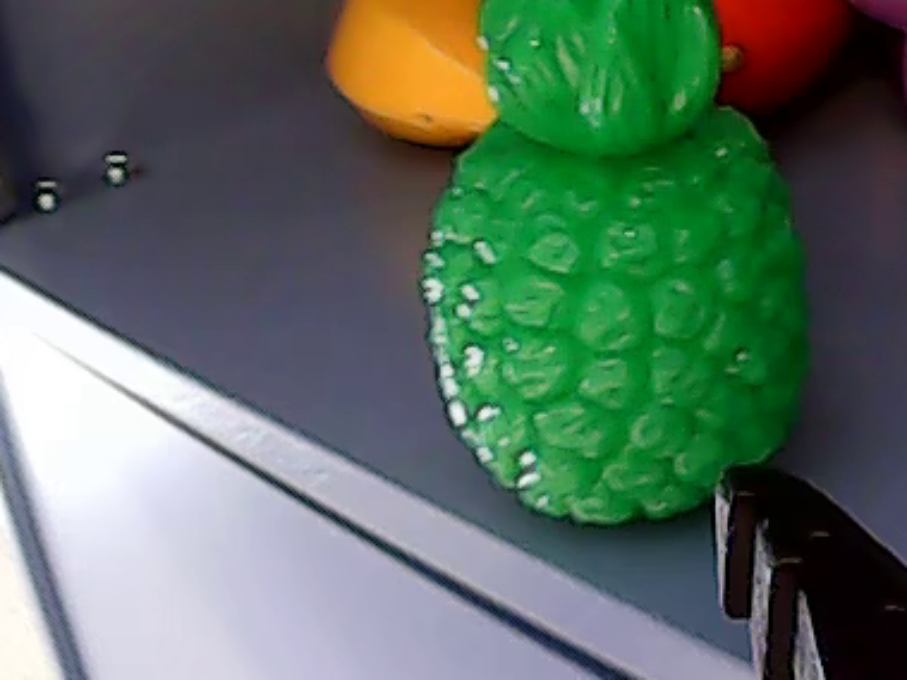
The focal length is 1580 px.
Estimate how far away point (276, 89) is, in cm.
35.4
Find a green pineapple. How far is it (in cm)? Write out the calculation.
Position in the image: (613, 262)
Opposite edges: (432, 224), (768, 148)
Size in pixels = √((768 − 432)² + (224 − 148)²) = 344 px
True size ≈ 3.6 cm
Distance from the camera = focal length × true size ÷ size in pixels = 1580 × 3.6 ÷ 344 = 16.5 cm
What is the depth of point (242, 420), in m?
0.222
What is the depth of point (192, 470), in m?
0.248
